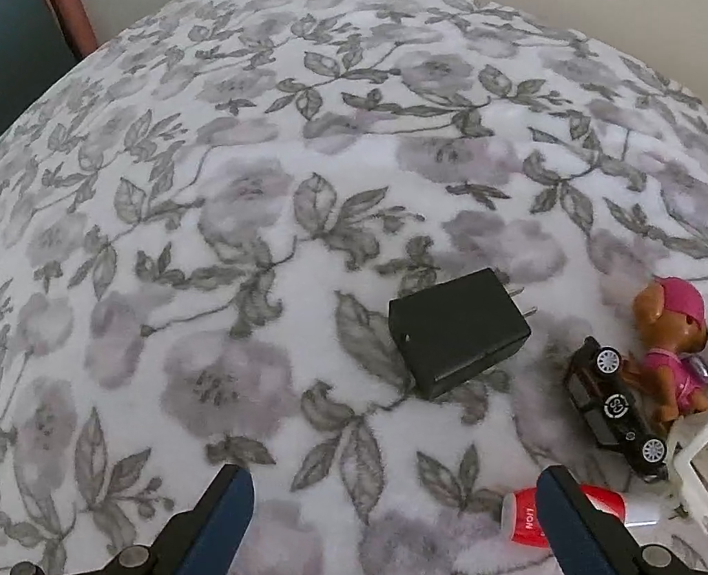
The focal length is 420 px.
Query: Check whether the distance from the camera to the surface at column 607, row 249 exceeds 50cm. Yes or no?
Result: no
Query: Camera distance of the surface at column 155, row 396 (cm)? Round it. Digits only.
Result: 20
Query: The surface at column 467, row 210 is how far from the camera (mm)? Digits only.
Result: 234
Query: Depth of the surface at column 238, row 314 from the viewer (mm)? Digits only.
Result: 216
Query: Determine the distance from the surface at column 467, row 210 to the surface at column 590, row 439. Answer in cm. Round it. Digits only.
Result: 14
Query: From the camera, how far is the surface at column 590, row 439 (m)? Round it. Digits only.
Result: 0.16
